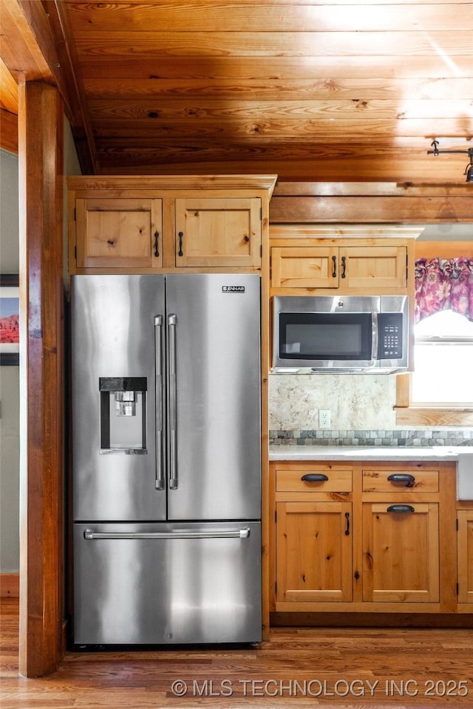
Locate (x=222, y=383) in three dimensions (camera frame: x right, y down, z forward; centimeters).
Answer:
(-7, 14, 288)

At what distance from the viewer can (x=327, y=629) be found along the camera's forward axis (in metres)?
3.10

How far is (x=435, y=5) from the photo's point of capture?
8.48 ft

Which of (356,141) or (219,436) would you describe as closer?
(219,436)

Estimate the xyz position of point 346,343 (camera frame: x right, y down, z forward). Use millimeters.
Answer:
(639, -67, 3404)

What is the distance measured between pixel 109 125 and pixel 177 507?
6.98 feet

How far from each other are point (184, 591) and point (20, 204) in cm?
197

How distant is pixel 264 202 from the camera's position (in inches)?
117

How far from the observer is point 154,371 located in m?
2.86

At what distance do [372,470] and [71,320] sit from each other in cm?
175

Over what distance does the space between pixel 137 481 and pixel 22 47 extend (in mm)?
1942

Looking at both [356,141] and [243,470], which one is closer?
[243,470]

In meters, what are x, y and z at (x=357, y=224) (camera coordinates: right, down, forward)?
(0.76, -0.82, 3.69)

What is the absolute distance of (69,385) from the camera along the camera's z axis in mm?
2930

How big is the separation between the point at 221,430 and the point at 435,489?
1216mm

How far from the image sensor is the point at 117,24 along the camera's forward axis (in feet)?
8.82

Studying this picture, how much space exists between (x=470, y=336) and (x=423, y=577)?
1.59m

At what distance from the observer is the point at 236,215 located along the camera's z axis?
296cm

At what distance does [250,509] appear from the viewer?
2.87 meters

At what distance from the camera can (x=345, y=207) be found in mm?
3643
